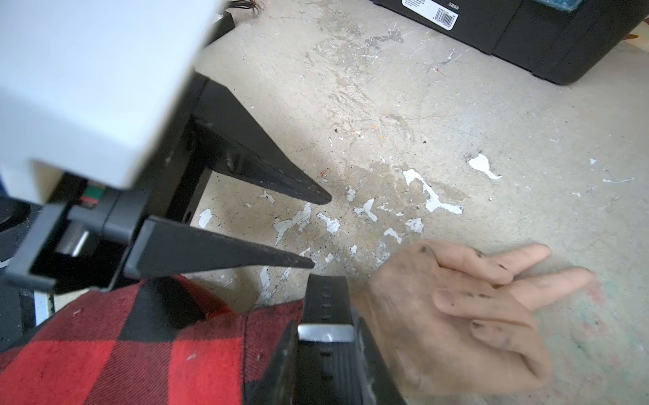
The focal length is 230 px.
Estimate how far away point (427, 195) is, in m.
0.22
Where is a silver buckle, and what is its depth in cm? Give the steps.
Location: (325, 332)
Opposite edges: (298, 332), (355, 334)
Span in pixels = sqrt((355 - 298)**2 + (334 - 332)**2) = 57 px
Physical span ~ 2.2 cm
Depth = focal length * physical span / span in pixels = 230 * 2.2 / 57 = 8.9 cm
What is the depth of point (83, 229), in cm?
7.8
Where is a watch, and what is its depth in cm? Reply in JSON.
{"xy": [326, 305], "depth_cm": 10.1}
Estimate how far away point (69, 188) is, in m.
0.08
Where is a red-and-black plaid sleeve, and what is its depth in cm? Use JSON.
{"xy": [141, 350], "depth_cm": 10.5}
